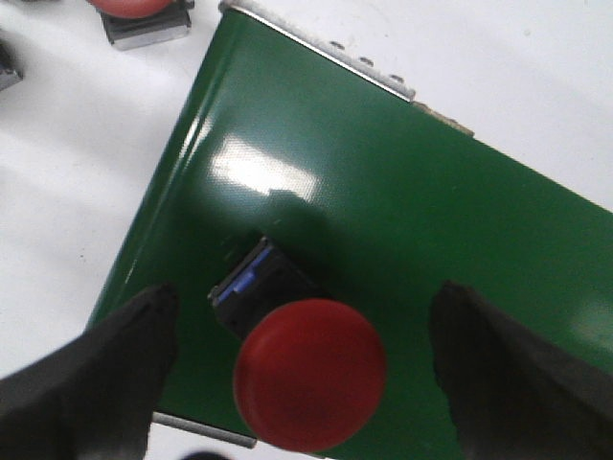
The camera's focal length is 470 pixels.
the spot at (530, 38) vs the spot at (448, 376) nearer: the spot at (448, 376)
the spot at (242, 169) distance to camera: 17.7cm
distance camera to the spot at (543, 30): 27.6cm
closest to lens, the spot at (556, 408) or the spot at (76, 277): the spot at (556, 408)
the spot at (194, 63) camera distance: 23.3cm
the spot at (530, 38) distance from the spot at (543, 30): 1.0cm
